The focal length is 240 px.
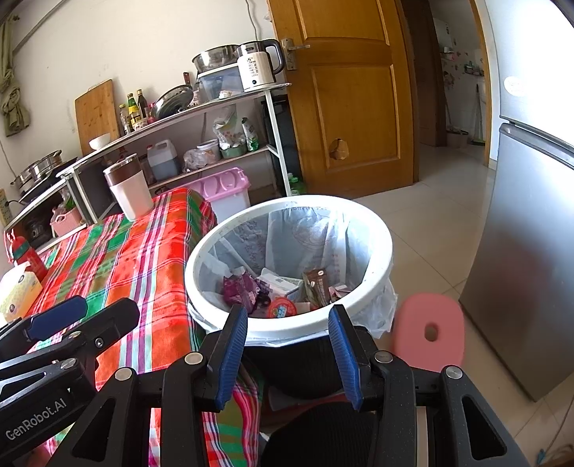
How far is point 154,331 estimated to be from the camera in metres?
0.197

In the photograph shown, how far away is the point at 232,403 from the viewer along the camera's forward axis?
0.572 ft

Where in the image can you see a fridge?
(544, 242)

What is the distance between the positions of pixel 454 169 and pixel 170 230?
7.222ft

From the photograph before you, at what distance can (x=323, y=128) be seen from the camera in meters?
1.200

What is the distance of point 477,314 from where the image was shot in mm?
560

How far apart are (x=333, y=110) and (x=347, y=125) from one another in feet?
0.381

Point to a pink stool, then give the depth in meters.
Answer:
(429, 329), 0.485 meters

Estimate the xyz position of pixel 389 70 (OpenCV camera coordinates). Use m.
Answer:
(0.588, -0.954, 1.080)

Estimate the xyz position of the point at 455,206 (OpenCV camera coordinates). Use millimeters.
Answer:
(1030, -184, 1222)

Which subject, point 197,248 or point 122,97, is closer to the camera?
point 197,248

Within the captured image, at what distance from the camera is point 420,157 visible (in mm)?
2010

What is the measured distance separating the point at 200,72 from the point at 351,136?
0.896 m

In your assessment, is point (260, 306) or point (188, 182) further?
point (188, 182)

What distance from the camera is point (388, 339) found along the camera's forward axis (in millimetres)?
517

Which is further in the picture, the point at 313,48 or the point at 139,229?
the point at 313,48

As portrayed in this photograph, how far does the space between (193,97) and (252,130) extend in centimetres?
38.7

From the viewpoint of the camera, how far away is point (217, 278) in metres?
0.308

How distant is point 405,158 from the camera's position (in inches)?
54.47
